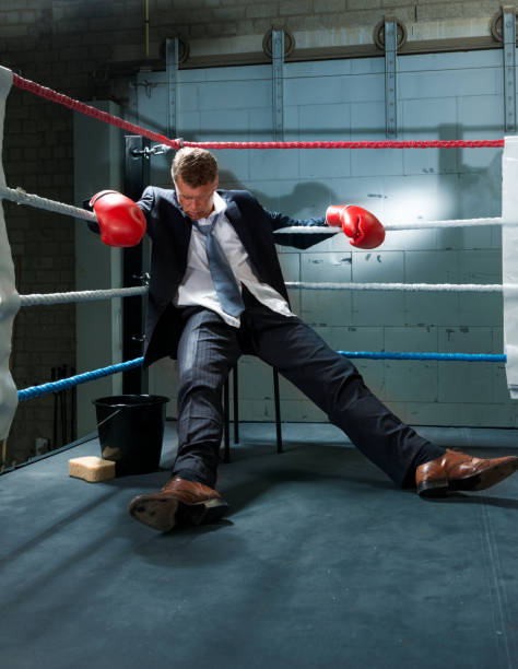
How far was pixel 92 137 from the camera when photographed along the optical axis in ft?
13.4

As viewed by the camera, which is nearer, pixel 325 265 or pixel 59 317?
pixel 325 265

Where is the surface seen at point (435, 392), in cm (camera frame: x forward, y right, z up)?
(379, 101, -33)

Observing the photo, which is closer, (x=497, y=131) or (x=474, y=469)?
(x=474, y=469)

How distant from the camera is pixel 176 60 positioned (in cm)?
395

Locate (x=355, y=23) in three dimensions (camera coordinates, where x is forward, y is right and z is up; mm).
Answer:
(3875, 563, 1809)

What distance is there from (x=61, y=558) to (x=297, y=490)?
0.79 m

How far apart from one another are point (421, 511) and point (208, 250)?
1038 mm

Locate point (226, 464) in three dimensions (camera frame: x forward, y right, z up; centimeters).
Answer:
(242, -12, -47)

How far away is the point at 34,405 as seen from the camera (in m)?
4.58

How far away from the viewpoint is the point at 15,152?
179 inches

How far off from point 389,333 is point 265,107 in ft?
4.94

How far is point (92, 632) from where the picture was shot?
1.13 meters

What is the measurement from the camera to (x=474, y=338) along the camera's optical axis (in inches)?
147

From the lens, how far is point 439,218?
3730 mm

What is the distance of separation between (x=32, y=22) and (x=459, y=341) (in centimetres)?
345

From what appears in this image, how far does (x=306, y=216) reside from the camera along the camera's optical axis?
386 centimetres

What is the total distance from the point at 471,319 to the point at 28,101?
323 cm

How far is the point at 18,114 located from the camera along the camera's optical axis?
4.54 meters

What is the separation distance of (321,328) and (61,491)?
84.4 inches

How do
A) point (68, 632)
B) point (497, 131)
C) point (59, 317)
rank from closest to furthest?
point (68, 632) → point (497, 131) → point (59, 317)

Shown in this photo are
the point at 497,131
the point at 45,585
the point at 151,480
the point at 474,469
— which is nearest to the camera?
the point at 45,585
